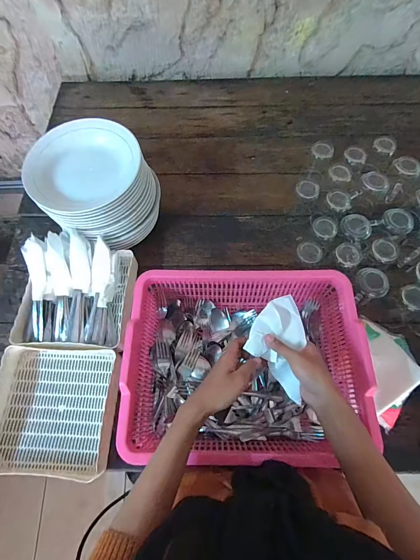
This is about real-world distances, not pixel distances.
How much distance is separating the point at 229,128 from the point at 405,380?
2.542ft

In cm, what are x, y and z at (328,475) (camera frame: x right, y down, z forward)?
(16.8, 27.8, 42.3)

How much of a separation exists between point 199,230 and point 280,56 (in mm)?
663

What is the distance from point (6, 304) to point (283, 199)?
2.278 ft

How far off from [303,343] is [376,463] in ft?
0.53

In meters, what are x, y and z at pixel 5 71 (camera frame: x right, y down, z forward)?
(-0.666, -0.678, 0.970)

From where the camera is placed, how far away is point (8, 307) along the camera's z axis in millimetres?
667

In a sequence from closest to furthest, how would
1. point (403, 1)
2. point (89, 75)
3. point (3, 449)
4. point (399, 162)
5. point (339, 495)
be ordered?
point (339, 495) < point (3, 449) < point (399, 162) < point (403, 1) < point (89, 75)

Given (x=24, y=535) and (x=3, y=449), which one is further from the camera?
(x=24, y=535)

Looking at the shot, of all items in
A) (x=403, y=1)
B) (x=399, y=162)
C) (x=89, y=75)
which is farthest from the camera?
(x=89, y=75)

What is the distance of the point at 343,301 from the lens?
20.92 inches

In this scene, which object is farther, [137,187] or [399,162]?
[399,162]

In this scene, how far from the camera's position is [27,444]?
548 mm

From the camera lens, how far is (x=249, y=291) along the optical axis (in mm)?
621

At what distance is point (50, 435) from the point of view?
56.4 cm

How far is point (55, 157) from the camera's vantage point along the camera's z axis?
0.58 metres

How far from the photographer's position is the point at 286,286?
605 mm

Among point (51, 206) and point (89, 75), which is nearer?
point (51, 206)

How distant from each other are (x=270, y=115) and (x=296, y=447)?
0.87 metres

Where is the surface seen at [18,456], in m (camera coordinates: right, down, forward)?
(-0.345, 0.318, 0.537)

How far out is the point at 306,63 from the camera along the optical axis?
0.96 meters

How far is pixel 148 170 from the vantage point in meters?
0.61

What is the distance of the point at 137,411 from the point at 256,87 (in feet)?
3.29
